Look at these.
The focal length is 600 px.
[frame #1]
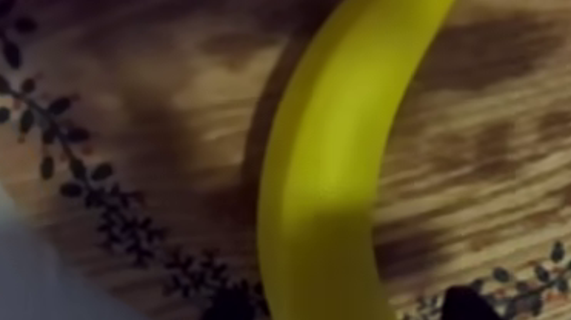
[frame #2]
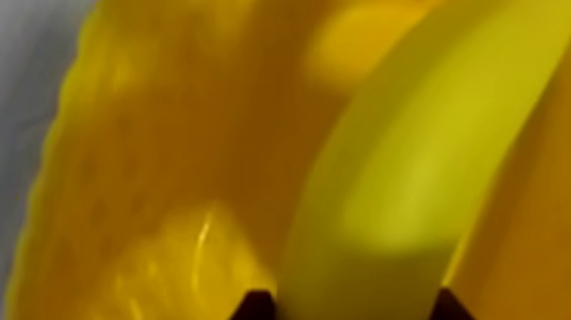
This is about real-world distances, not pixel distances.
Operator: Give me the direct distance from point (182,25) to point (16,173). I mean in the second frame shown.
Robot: 0.126 metres.
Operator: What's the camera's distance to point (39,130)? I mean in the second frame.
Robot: 0.271 metres.
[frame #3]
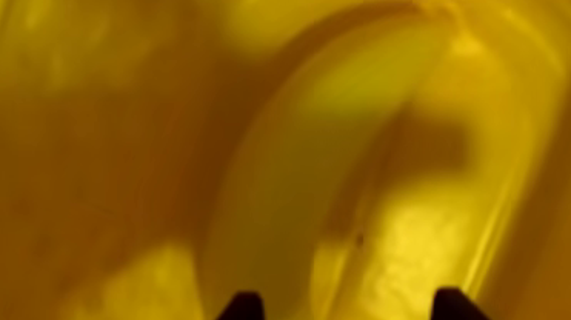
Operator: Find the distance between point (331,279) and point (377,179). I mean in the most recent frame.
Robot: 0.039 metres.
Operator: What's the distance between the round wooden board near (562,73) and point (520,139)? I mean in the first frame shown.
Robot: 0.030 metres.
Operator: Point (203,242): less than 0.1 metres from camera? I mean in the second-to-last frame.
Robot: No.
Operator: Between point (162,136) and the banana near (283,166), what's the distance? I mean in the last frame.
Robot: 0.040 metres.
